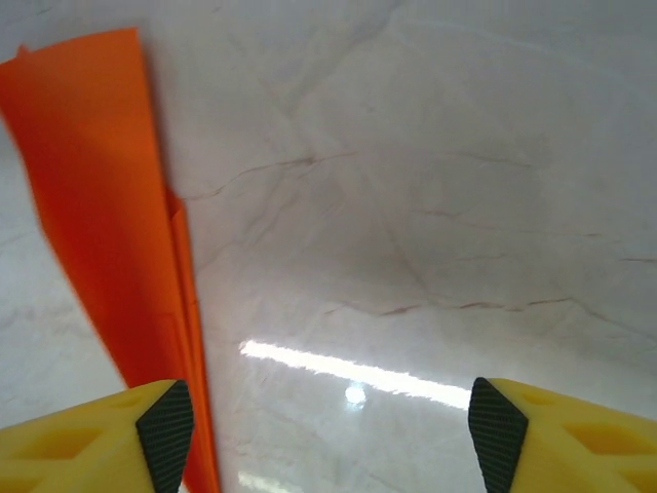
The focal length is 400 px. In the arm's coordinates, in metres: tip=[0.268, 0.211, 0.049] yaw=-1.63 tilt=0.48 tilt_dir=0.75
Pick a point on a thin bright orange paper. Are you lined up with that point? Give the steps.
Thin bright orange paper: pixel (76, 108)
Going straight down, the gripper lands at: (372, 342)
Error right in the picture ≈ -0.109 m
Error up in the picture ≈ 0.081 m
Picture right, in the arm's axes = (cos(yaw), sin(yaw)) = (cos(-1.63), sin(-1.63)) = (-0.059, -0.998)
Picture up, in the arm's axes = (-sin(yaw), cos(yaw)) = (0.998, -0.059)
Move = error right × picture right + error up × picture up = -0.109 × (-0.059, -0.998) + 0.081 × (0.998, -0.059) = (0.087, 0.104) m
New position = tip + move = (0.268, 0.211) + (0.087, 0.104) = (0.355, 0.315) m
Distance to move = √(0.087² + 0.104²) = 0.136 m
Lined up (within 0.02 m)? 0.136 ≥ 0.02, so no
